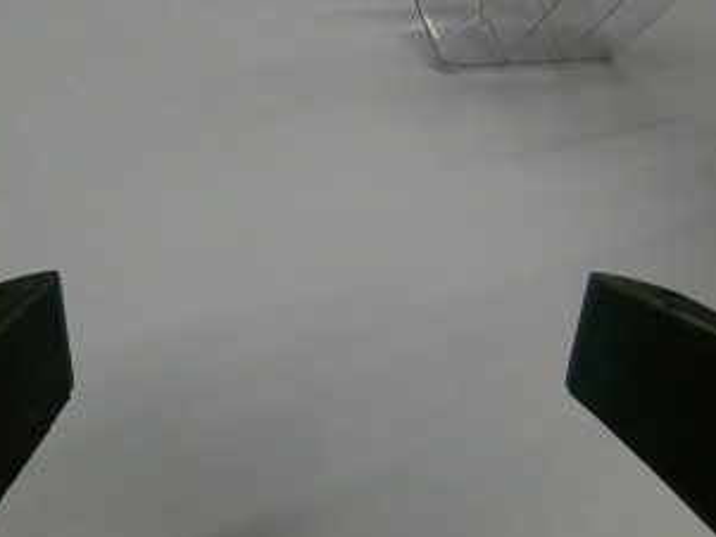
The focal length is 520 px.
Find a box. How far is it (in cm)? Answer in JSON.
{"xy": [526, 29], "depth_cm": 28.6}
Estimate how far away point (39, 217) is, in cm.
19.8
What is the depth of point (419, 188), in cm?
23.3
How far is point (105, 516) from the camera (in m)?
0.14
